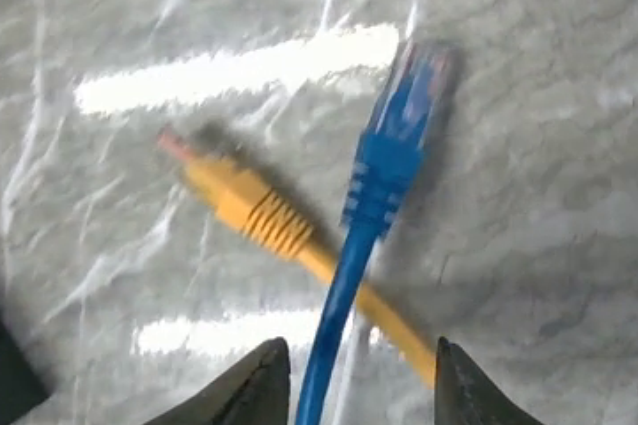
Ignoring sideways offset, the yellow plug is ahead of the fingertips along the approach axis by 3.7 cm.
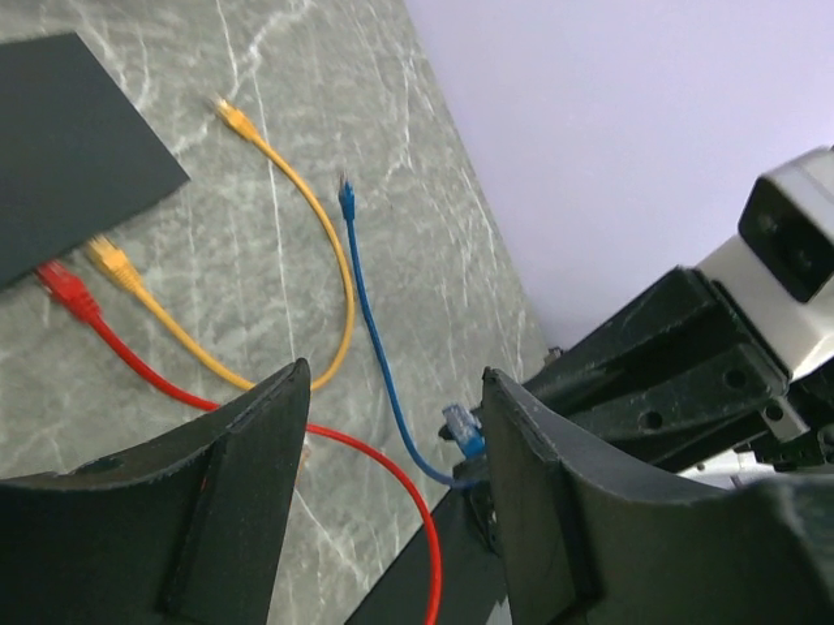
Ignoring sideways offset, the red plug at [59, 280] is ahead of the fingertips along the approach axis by 8.9 cm.
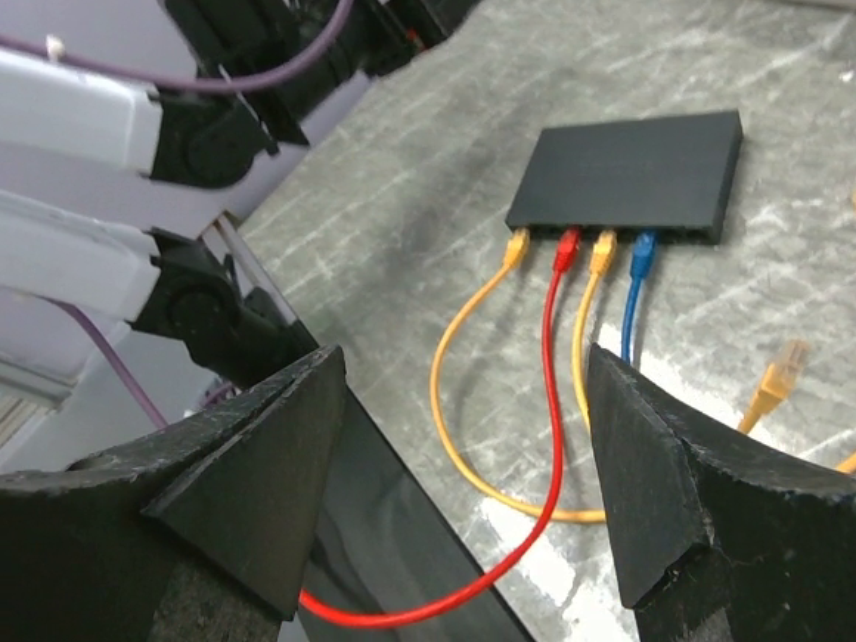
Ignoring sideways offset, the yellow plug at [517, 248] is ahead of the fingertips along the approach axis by 23.0 cm.
